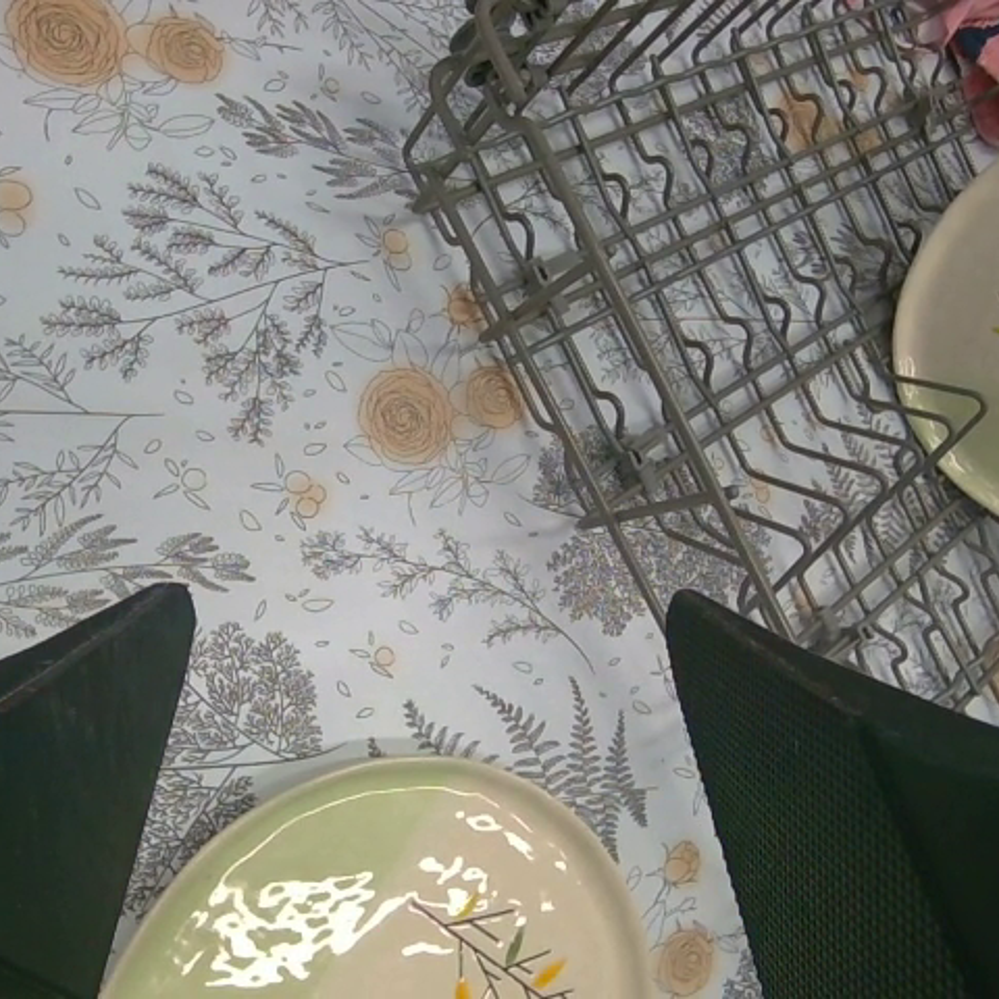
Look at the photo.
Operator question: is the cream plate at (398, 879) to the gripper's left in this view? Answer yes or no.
yes
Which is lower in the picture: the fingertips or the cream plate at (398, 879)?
the cream plate at (398, 879)
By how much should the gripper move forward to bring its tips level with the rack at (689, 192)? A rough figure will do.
about 28 cm
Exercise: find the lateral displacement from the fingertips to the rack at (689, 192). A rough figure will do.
right: 12 cm
